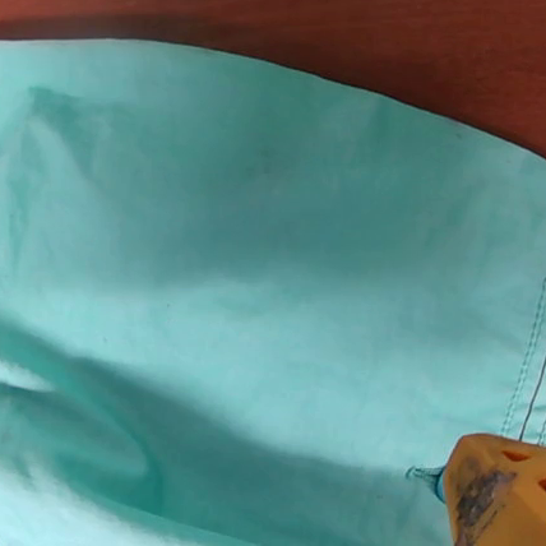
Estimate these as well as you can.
1. How far forward, along the gripper's axis, is the teal cloth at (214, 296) from the tips of the jaws, in cm? Round it.
Approximately 6 centimetres
